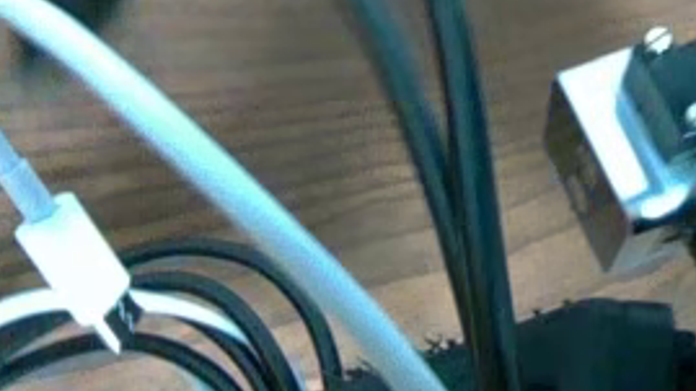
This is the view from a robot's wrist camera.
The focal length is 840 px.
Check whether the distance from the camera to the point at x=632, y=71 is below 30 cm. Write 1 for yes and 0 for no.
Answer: 1
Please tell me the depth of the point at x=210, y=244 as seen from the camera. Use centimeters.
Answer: 24.6 cm.
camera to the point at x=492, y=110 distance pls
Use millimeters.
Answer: Estimated at 324 mm.
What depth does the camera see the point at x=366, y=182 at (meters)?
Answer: The depth is 0.286 m.
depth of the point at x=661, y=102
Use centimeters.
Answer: Depth: 16.3 cm.
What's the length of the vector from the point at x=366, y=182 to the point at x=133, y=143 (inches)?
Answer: About 3.1 in, straight-line.
